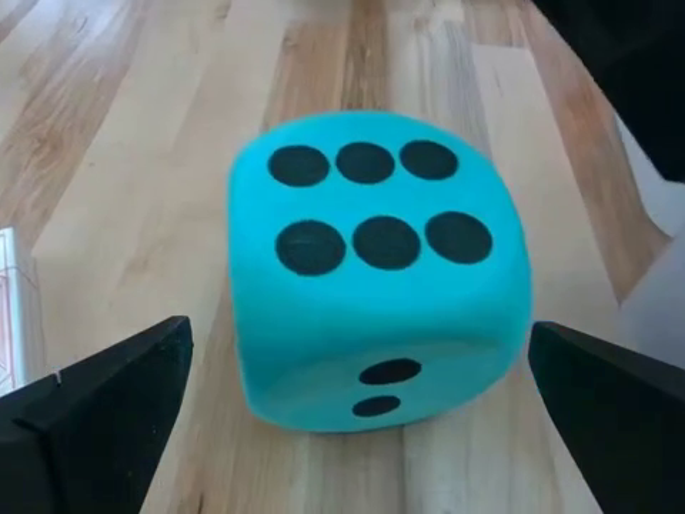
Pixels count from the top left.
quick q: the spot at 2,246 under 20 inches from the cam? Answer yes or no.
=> yes
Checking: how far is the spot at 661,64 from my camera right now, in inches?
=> roughly 4.6 inches
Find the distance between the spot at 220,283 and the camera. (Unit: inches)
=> roughly 7.8 inches
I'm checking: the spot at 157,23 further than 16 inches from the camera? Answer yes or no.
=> no
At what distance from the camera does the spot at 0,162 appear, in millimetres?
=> roughly 228 millimetres
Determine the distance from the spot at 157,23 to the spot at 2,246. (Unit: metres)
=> roughly 0.212 metres
